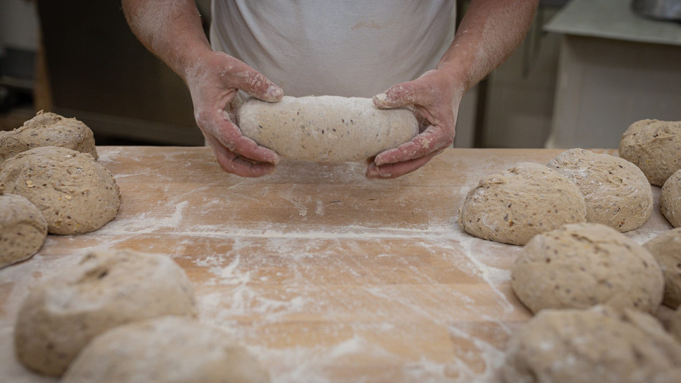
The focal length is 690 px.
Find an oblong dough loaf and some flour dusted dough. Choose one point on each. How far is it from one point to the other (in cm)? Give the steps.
Oblong dough loaf: at (325, 127), depth ≈ 80.9 cm
Flour dusted dough: at (96, 304), depth ≈ 61.9 cm
Difference in the image plane ≈ 26.8 cm
Depth difference = 80.9 − 61.9 = 19.0 cm
Total distance = √(difference in the image plane² + depth difference²) = √(26.8² + 19.0²) = 32.9 cm
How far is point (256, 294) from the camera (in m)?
0.726
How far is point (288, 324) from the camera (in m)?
0.683
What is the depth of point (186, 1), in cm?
101.4
